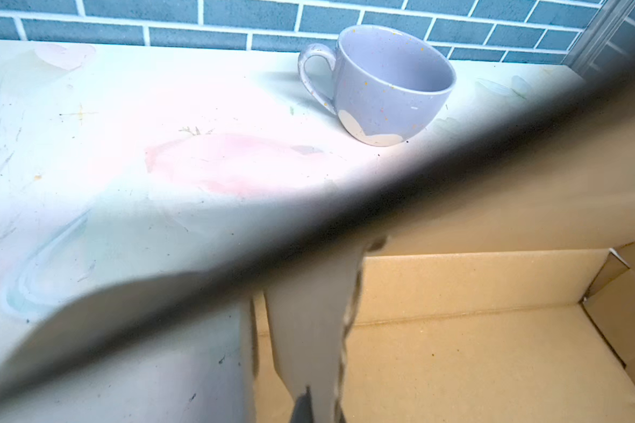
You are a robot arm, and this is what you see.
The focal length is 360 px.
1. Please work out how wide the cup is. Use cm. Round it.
12 cm
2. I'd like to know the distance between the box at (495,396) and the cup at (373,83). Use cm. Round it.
24 cm
